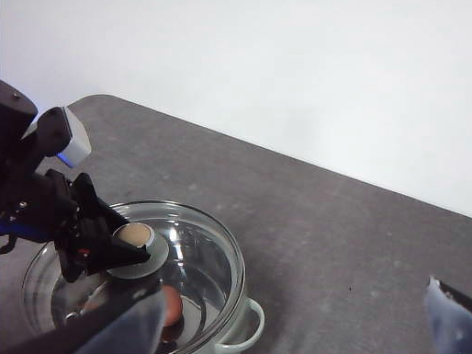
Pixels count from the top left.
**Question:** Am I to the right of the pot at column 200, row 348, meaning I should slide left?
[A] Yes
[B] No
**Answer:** A

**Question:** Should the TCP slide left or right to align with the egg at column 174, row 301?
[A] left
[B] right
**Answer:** A

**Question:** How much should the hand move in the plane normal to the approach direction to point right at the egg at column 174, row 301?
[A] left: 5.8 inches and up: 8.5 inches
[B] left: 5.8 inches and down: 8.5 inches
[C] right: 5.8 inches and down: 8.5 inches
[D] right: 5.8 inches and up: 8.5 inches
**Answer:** B

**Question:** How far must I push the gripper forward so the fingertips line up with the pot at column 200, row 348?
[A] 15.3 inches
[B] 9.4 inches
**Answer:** B

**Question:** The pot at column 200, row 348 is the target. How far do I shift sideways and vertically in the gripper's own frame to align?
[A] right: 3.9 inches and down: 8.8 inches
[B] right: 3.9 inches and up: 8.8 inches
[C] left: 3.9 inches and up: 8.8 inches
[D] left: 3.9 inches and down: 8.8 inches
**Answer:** D

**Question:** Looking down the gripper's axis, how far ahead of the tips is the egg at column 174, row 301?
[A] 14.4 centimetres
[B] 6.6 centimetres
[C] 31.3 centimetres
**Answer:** C

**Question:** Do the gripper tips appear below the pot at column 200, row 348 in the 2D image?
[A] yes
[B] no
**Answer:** B

